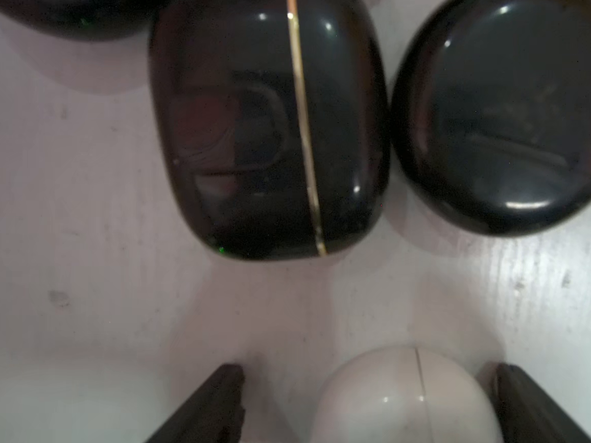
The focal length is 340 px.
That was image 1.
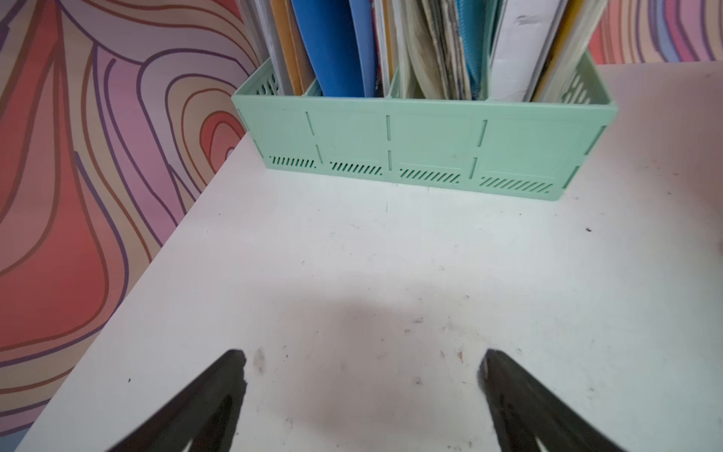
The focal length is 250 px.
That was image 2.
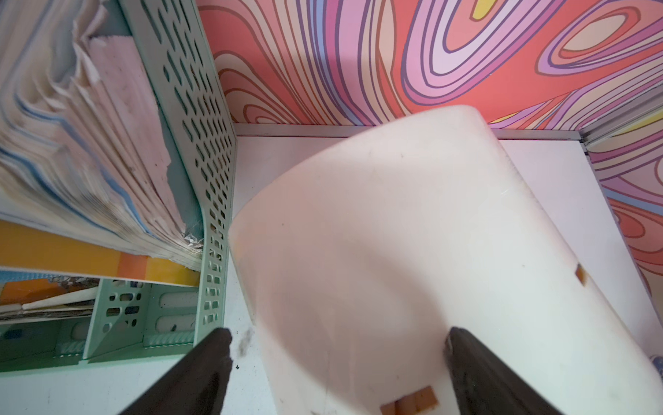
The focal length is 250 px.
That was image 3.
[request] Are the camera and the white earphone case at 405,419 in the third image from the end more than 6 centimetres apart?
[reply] yep
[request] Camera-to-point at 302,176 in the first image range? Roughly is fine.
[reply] 6 centimetres
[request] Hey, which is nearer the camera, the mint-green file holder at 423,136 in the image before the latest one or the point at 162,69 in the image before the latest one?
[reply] the mint-green file holder at 423,136 in the image before the latest one
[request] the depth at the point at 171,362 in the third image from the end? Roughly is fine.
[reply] 11 centimetres
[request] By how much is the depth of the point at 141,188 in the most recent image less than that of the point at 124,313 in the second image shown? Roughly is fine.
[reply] 9 centimetres
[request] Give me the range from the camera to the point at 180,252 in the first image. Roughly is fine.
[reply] 10 centimetres
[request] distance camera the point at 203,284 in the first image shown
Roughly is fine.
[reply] 10 centimetres
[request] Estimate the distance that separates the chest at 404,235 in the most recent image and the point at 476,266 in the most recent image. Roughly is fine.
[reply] 3 centimetres
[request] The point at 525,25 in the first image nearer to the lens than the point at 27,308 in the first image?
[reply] yep
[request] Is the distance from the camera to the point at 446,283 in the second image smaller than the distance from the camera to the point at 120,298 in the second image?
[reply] yep
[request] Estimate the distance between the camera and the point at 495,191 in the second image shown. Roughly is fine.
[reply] 25 centimetres
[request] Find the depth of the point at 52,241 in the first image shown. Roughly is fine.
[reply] 10 centimetres
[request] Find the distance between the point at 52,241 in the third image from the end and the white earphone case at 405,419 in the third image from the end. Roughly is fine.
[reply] 10 centimetres
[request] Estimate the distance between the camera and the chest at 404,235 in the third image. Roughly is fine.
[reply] 11 centimetres
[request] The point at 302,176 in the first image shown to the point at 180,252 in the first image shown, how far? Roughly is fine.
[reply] 5 centimetres
